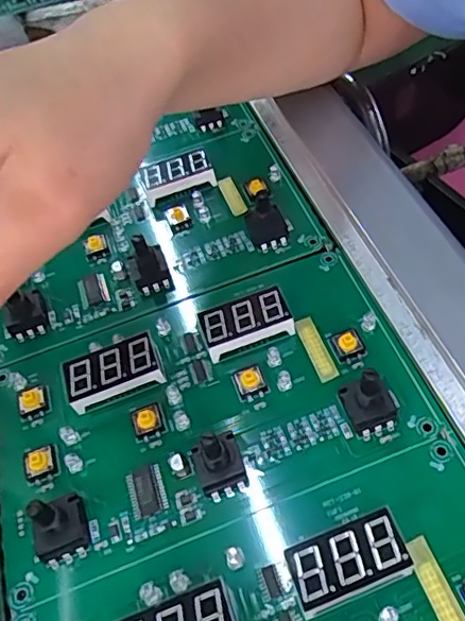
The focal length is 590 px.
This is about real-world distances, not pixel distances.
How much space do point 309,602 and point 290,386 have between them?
80 mm

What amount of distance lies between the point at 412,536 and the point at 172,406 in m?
0.10

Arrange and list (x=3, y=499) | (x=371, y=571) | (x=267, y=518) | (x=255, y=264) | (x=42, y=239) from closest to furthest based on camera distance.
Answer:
(x=42, y=239), (x=371, y=571), (x=267, y=518), (x=3, y=499), (x=255, y=264)

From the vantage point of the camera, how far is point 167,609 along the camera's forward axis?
19.4cm

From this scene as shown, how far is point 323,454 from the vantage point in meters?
0.23

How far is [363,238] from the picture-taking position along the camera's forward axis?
10.68 inches

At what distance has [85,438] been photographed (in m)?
0.24

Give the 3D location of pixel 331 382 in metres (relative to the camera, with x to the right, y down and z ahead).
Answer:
(0.041, 0.029, 0.241)

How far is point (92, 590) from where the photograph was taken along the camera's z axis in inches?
8.33

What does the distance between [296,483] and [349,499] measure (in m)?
0.02

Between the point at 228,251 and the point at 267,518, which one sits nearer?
the point at 267,518

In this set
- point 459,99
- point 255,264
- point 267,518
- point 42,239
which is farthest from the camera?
point 459,99

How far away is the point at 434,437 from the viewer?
0.729 ft

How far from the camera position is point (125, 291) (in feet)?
0.92

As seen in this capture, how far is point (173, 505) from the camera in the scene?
0.730 feet

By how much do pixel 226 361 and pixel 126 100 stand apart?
0.398ft

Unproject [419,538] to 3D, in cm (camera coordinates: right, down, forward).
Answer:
(6.4, 7.7, 20.3)

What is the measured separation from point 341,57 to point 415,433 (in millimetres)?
205

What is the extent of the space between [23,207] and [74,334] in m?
0.13

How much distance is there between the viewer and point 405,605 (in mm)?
193

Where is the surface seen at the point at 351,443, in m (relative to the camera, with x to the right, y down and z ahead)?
(0.046, 0.050, 0.226)

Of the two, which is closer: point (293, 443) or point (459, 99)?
point (293, 443)
